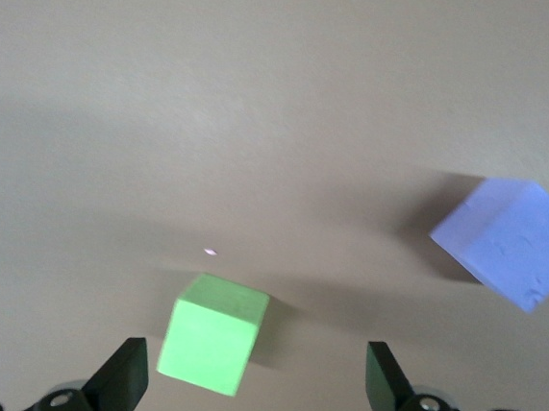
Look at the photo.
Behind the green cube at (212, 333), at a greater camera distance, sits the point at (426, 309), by 4.0 cm.
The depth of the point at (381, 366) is 12.6 cm.
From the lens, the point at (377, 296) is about 29.5 cm away.
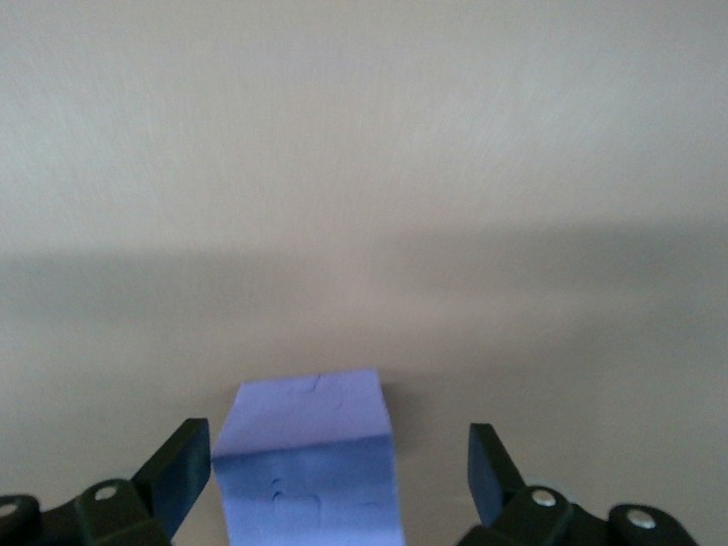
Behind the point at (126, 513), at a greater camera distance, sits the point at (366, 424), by 5.8 cm.
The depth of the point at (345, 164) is 18.9 cm.
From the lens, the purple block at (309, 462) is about 14.5 cm away.
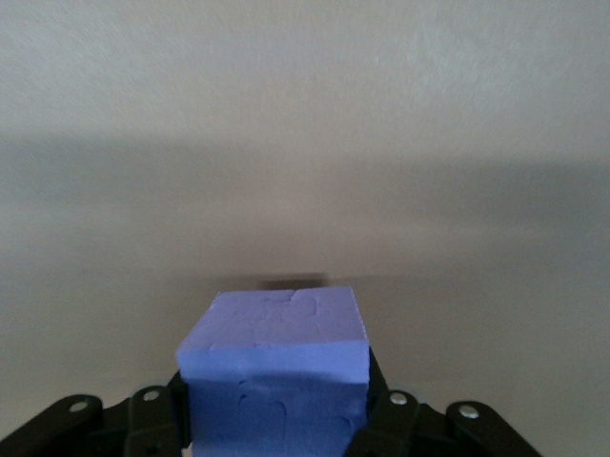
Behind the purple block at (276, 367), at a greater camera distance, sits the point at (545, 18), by 4.6 cm.
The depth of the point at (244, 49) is 16.2 cm.
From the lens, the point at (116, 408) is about 11.3 cm away.
